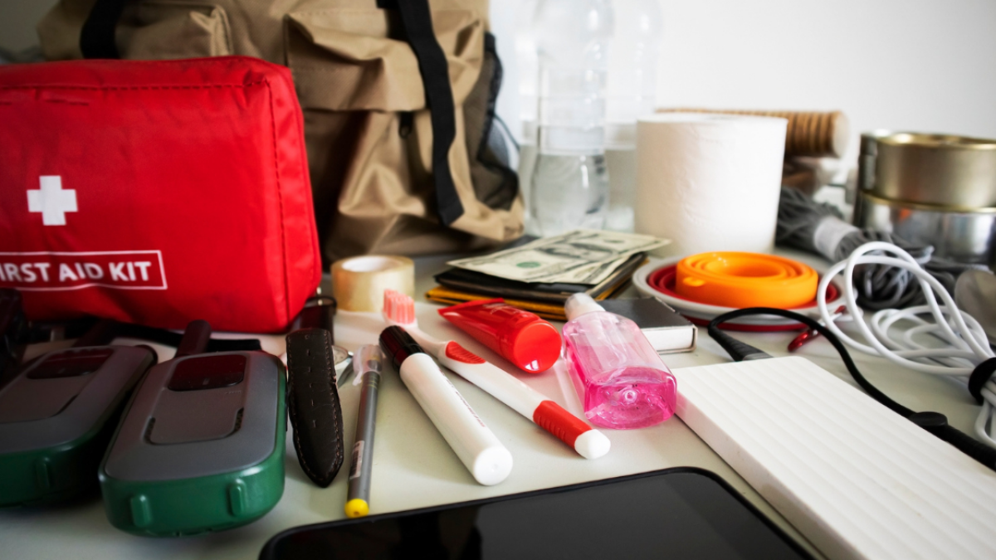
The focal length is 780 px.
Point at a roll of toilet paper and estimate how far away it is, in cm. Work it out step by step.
Location: (708, 180)
Edge pixels: (637, 172), (778, 188)
Apparent span = √((778 − 637)² + (188 − 172)²) = 142 px
Actual span ≈ 10.8 cm
Depth = focal length × actual span ÷ apparent span = 780 × 10.8 ÷ 142 = 59.3 cm
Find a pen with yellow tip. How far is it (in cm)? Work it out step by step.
Location: (364, 429)
Edge pixels: (357, 516), (370, 345)
Apparent span = √((370 − 357)² + (516 − 345)²) = 171 px
Actual span ≈ 7.5 cm
Depth = focal length × actual span ÷ apparent span = 780 × 7.5 ÷ 171 = 34.2 cm
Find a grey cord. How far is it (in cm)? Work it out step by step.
Location: (865, 276)
Edge pixels: (778, 212), (952, 292)
Apparent span = √((952 − 778)² + (292 − 212)²) = 192 px
Actual span ≈ 12.7 cm
Depth = focal length × actual span ÷ apparent span = 780 × 12.7 ÷ 192 = 51.6 cm
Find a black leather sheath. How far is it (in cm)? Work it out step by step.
Location: (314, 402)
Edge pixels: (307, 328), (323, 486)
Apparent span = √((323 − 307)² + (486 − 328)²) = 159 px
Actual span ≈ 6.6 cm
Depth = focal length × actual span ÷ apparent span = 780 × 6.6 ÷ 159 = 32.4 cm
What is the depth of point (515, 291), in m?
0.495
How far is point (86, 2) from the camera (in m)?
0.554
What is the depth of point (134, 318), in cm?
46.0
